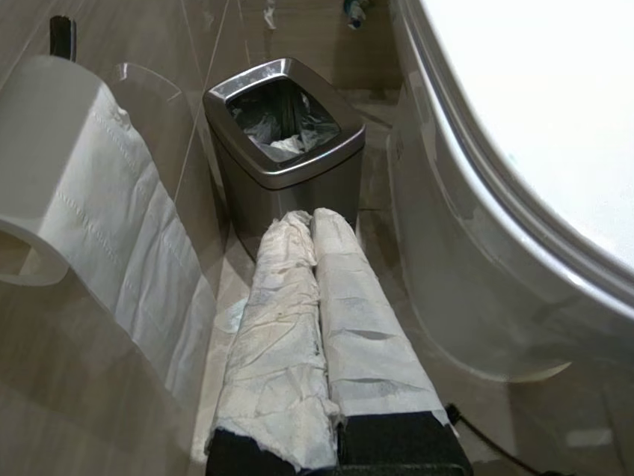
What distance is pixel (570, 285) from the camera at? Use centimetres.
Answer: Approx. 39.2 centimetres
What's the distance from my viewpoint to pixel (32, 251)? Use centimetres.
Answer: Approx. 22.8 centimetres
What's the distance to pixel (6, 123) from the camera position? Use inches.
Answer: Approx. 8.7 inches
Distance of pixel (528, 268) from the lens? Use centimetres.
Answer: Approx. 42.1 centimetres
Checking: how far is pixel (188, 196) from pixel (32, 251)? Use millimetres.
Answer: Approx. 443 millimetres
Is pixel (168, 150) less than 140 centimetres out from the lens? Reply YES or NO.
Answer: YES
